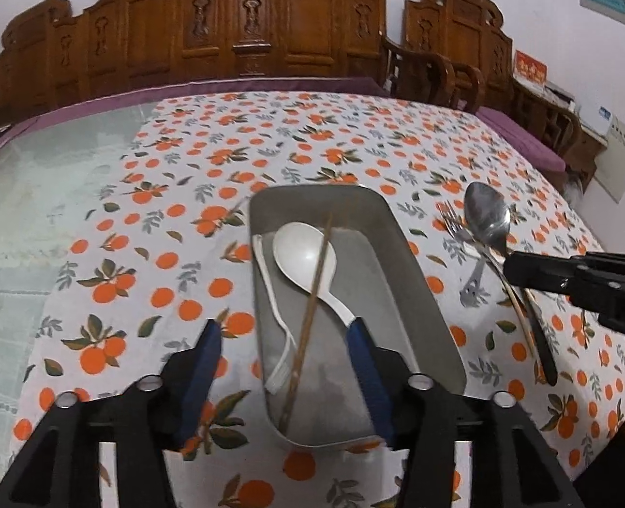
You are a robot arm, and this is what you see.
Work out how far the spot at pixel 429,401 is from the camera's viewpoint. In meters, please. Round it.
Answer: 0.07 m.
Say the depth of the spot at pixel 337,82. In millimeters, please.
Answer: 1084 mm.
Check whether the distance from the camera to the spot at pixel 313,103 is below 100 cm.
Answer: Yes.
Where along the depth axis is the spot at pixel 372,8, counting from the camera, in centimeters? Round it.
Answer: 98 cm.
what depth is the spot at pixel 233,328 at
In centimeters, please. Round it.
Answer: 22 cm.
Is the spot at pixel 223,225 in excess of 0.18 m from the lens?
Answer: Yes.
